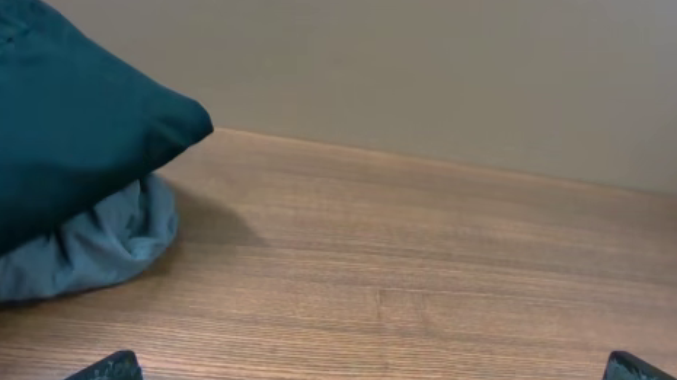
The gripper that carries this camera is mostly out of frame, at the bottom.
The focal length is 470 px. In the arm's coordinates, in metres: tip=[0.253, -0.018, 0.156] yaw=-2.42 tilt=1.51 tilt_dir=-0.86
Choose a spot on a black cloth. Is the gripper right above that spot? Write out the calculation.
Black cloth: pixel (44, 125)
Spot straight below the gripper: below the picture
Gap right in the picture ≈ -0.190 m
Gap up in the picture ≈ 0.200 m
Picture right, in the arm's axes = (cos(yaw), sin(yaw)) = (cos(-2.42), sin(-2.42)) = (-0.751, -0.661)
Picture up, in the arm's axes = (-sin(yaw), cos(yaw)) = (0.661, -0.751)
Move = gap right × picture right + gap up × picture up = -0.190 × (-0.751, -0.661) + 0.200 × (0.661, -0.751) = (0.275, -0.025) m
New position = tip + move = (0.253, -0.018) + (0.275, -0.025) = (0.528, -0.043) m
Length of the move = √(0.275² + (-0.025)²) = 0.276 m
Lined up (within 0.02 m)? 0.276 ≥ 0.02, so no
